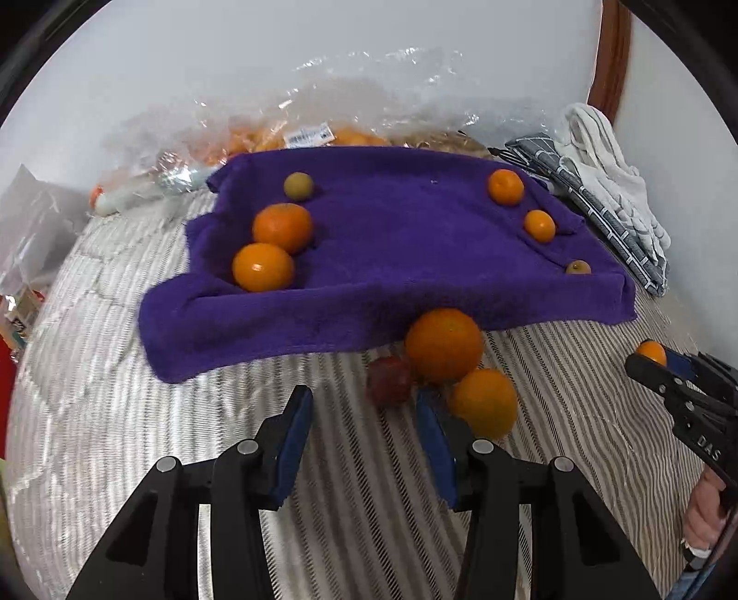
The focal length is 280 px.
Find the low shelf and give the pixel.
not visible

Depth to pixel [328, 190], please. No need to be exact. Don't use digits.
twenty-five centimetres

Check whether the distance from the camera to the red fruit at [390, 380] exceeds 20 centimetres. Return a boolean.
false

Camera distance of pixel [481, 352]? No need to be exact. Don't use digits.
thirteen centimetres

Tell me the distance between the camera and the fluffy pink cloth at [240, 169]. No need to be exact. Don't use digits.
no fluffy pink cloth in this image

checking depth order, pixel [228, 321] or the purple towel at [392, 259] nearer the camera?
pixel [228, 321]

